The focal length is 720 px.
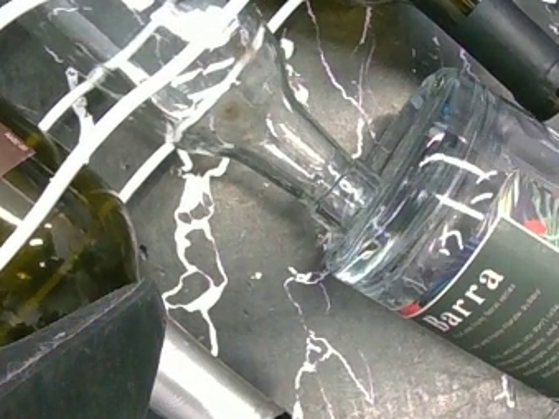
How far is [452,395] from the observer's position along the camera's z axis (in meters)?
0.314

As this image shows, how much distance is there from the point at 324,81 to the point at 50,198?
15.8cm

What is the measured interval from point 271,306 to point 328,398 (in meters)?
0.047

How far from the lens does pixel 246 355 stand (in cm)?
30.8

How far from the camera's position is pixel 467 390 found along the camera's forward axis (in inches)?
12.38

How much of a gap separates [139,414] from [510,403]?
0.224m

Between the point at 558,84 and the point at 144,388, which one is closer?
the point at 144,388

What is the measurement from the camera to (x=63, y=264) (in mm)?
245

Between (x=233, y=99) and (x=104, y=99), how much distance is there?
0.076m

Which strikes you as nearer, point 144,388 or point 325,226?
point 144,388

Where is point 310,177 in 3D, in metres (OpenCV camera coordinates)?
(0.013, -0.012, 0.268)

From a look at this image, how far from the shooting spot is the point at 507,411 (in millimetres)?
315

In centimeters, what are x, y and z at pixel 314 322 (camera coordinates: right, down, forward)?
(1.6, 4.9, 31.2)

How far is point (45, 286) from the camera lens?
243mm

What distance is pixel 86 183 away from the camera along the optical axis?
10.02 inches

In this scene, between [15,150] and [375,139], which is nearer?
[15,150]

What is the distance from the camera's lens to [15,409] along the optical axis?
9.6 cm
